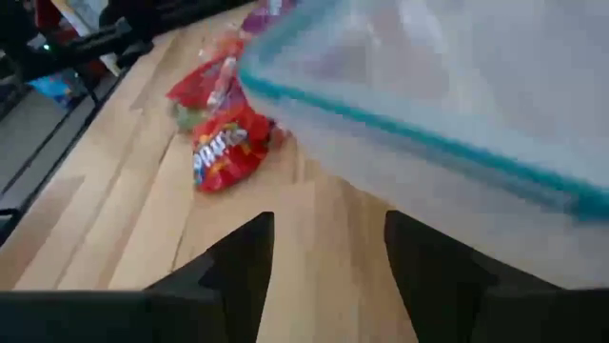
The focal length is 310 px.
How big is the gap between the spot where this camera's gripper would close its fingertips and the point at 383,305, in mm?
57

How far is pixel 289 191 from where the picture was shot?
0.200 metres

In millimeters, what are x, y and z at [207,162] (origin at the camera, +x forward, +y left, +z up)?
(216, 68, 7)

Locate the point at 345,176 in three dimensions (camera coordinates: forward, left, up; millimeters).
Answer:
(199, -27, -3)

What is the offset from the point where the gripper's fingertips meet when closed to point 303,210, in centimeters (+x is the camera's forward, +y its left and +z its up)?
(7.7, 1.1, -0.4)

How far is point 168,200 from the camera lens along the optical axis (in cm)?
23.5

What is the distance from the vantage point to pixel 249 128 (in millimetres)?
225

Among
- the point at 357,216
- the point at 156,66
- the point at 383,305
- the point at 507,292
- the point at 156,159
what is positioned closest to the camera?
the point at 507,292

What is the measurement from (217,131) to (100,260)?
12.5 cm

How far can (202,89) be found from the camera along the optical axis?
29.3cm

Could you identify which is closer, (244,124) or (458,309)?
(458,309)

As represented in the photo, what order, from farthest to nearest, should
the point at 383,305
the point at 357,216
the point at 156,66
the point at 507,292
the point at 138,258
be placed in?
1. the point at 156,66
2. the point at 138,258
3. the point at 357,216
4. the point at 383,305
5. the point at 507,292

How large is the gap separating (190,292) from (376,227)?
12.5cm

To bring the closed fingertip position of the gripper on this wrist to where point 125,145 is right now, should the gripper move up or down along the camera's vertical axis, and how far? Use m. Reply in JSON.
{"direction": "up", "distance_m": 0.047}

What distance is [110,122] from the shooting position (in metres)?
0.362

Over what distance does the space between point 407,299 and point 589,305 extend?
54mm

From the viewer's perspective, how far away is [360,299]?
14.3cm

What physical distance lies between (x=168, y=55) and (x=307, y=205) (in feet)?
1.192

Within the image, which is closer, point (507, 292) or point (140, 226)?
point (507, 292)

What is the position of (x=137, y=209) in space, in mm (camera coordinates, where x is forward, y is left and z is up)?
(241, 132, -29)

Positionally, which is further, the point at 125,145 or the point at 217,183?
the point at 125,145

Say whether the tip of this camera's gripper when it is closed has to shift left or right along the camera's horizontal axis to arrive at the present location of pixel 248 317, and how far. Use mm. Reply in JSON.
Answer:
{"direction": "left", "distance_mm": 24}

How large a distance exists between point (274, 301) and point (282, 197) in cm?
6.5

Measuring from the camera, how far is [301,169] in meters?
0.209

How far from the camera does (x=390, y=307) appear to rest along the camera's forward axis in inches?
5.38

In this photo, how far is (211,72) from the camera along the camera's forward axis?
301 millimetres
